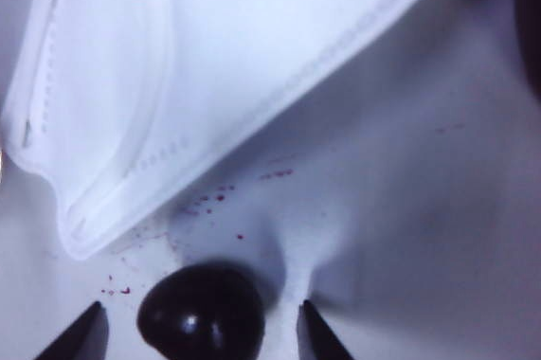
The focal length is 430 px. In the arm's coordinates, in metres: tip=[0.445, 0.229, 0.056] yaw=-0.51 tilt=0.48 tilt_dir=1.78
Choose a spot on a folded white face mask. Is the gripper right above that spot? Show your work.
Folded white face mask: at (247, 43)
Going straight down, the gripper lands at: (208, 296)
Gap right in the picture ≈ 0.012 m
Gap up in the picture ≈ 0.056 m
Picture right, in the arm's axes = (cos(yaw), sin(yaw)) = (cos(-0.51), sin(-0.51)) = (0.873, -0.488)
Picture up, in the arm's axes = (-sin(yaw), cos(yaw)) = (0.488, 0.873)
Move = gap right × picture right + gap up × picture up = 0.012 × (0.873, -0.488) + 0.056 × (0.488, 0.873) = (0.038, 0.043) m
Goal = tip + move = (0.445, 0.229) + (0.038, 0.043) = (0.483, 0.272) m
Length of the move = √(0.038² + 0.043²) = 0.057 m
Lined up (within 0.02 m)? 0.057 ≥ 0.02, so no
